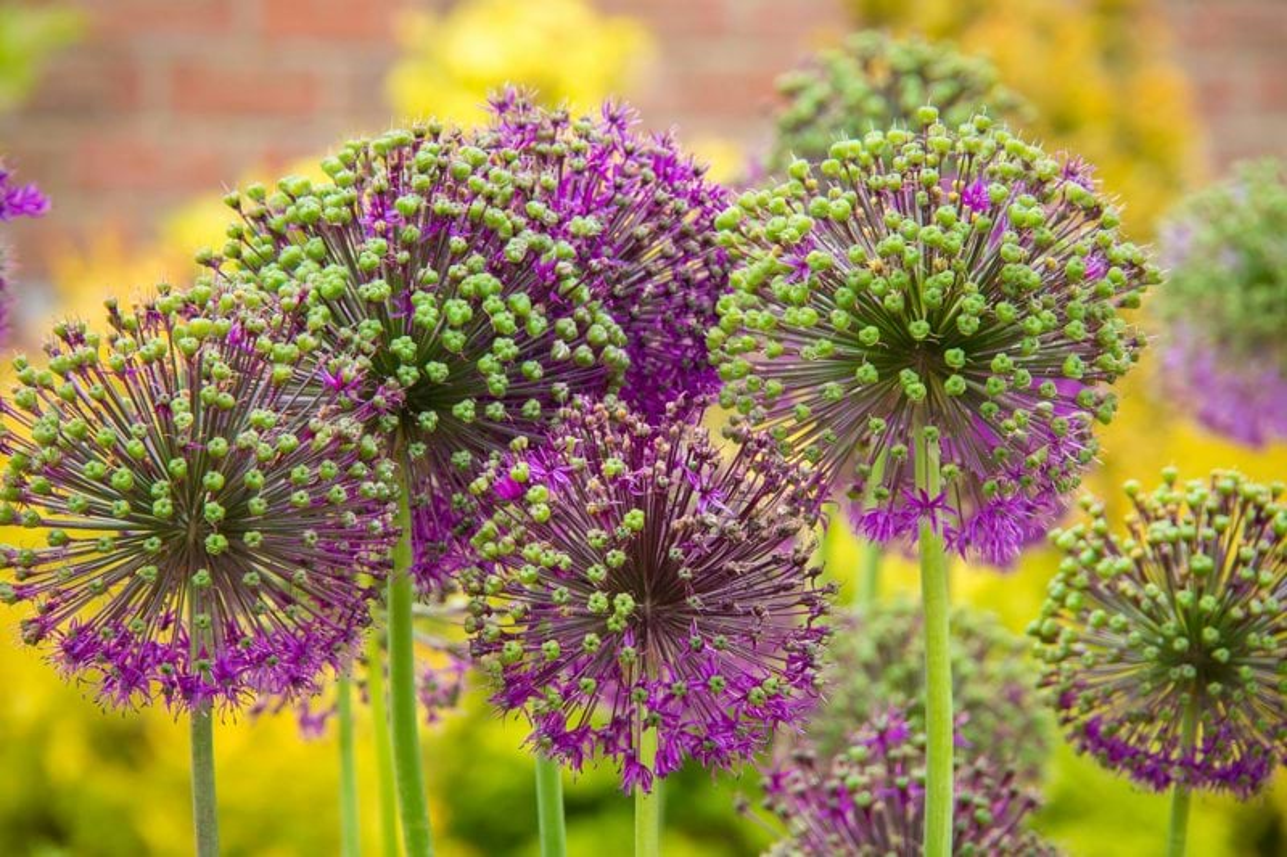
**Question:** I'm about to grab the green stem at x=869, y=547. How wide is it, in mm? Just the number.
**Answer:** 7

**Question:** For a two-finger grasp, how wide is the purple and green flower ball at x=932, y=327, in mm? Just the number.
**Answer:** 101

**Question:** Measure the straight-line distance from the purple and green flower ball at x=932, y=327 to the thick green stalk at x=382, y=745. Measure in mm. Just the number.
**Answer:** 222

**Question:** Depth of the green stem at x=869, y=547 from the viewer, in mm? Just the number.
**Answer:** 881

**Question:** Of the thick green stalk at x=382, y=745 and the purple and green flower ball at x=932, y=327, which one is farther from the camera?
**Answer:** thick green stalk

